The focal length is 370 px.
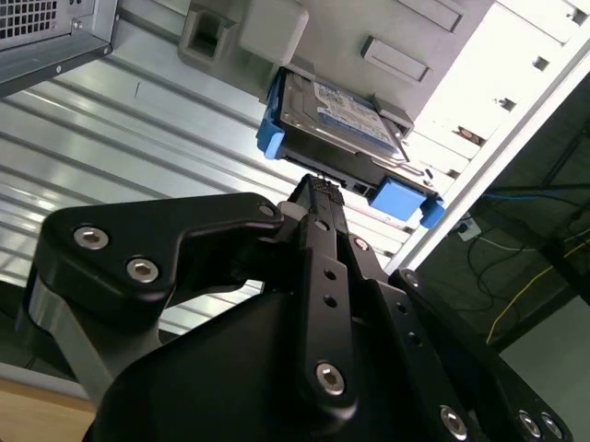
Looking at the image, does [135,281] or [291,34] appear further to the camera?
[291,34]

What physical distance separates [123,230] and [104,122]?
1.075 feet

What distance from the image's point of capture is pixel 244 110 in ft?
1.132

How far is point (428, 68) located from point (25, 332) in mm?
321

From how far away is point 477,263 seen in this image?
1.495 meters

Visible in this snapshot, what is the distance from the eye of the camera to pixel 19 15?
0.210m

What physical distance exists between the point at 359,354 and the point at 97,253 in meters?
0.058

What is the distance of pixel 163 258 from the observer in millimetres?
76

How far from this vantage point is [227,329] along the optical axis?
0.074 metres

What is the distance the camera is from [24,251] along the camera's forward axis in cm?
44.6

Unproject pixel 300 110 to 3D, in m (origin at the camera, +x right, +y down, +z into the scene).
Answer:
(0.004, -0.064, 0.214)

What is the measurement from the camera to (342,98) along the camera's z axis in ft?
0.932

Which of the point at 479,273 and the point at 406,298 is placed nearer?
the point at 406,298

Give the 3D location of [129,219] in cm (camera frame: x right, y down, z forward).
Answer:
(-3.6, 0.0, 8.1)

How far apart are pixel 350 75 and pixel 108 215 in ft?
0.927

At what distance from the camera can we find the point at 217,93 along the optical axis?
1.103 ft

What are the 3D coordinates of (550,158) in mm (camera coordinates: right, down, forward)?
(867, -204, 1218)

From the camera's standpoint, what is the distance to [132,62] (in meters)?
0.321

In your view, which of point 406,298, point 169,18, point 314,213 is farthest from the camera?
point 169,18

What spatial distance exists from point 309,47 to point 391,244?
9.38 inches

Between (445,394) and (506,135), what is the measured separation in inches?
13.94

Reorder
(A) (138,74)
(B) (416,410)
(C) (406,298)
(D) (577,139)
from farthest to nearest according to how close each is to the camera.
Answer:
(D) (577,139) → (A) (138,74) → (C) (406,298) → (B) (416,410)

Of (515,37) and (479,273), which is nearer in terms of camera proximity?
(515,37)
